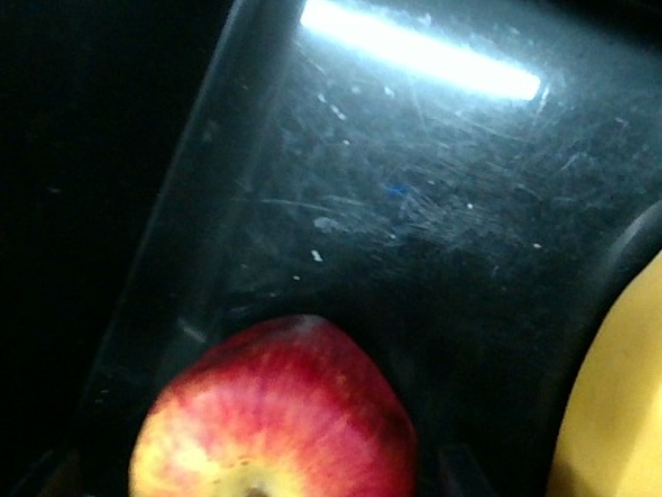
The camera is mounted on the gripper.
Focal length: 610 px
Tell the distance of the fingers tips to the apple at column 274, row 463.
34 millimeters
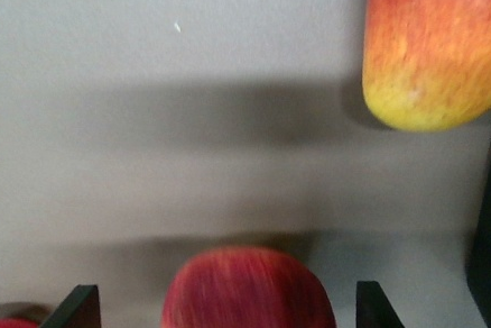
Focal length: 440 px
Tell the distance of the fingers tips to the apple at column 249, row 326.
28 millimeters
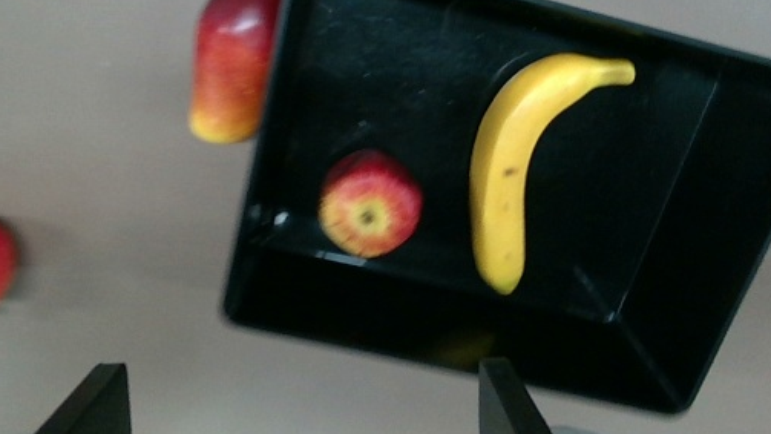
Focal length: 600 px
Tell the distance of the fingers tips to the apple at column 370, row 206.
232 millimeters
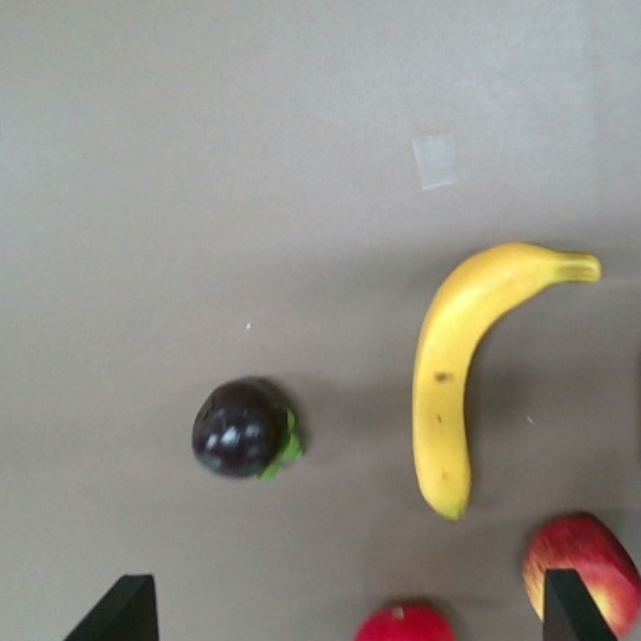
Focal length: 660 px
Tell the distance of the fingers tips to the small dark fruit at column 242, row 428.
251 millimeters
